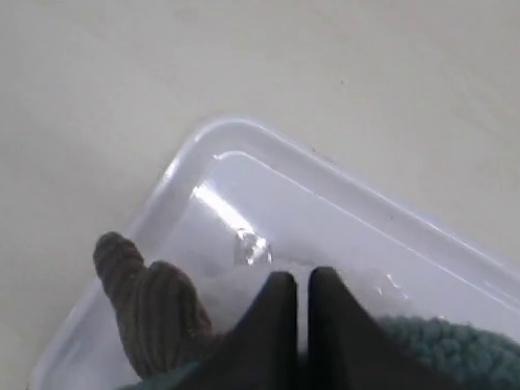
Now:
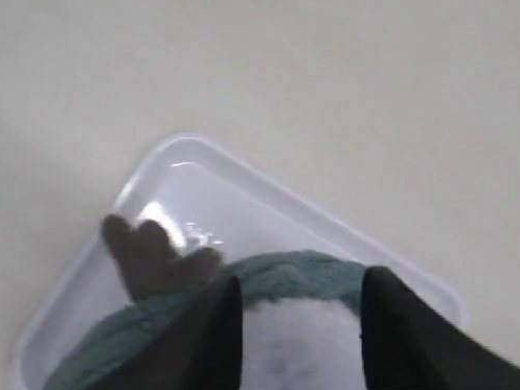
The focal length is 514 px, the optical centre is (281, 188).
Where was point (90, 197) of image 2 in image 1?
[113, 199]
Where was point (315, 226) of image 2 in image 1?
[409, 235]
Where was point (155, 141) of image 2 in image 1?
[194, 125]
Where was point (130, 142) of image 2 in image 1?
[162, 128]
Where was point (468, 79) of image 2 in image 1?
out of view
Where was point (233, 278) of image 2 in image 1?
on the gripper
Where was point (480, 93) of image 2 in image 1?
out of view
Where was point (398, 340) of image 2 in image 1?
on the gripper
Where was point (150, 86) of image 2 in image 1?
[186, 52]
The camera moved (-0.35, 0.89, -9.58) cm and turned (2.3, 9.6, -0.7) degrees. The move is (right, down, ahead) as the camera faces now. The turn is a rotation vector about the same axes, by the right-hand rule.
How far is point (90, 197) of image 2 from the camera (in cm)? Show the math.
In image 1: (113, 199)
Lens distortion: small
With the camera's turn undone = (113, 199) rotated by (-2.3, -9.6, 0.7) degrees = (10, 219)
Shift in x = 10 - 90 = -80 px
Pixels from centre = 10 - 281 = -271 px
Depth = (focal length * move right - pixels from centre * move ahead) / shift = (514 * (-0.35) - (-271) * (-9.58)) / (-80) = (-179.9 - 2596.18) / (-80) = -2776.08 / (-80) = 34.7 cm
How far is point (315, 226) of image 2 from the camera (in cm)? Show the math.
In image 1: (409, 235)
Lens distortion: small
With the camera's turn undone = (409, 235) rotated by (-2.3, -9.6, 0.7) degrees = (320, 255)
Shift in y = 255 - 226 = 29 px
Pixels from centre = 255 - 188 = 67 px
Depth = (focal length * move down - pixels from centre * move ahead) / shift = (514 * 0.89 - 67 * (-9.58)) / 29 = (457.46 - (-641.86)) / 29 = 1099.32 / 29 = 37.9 cm
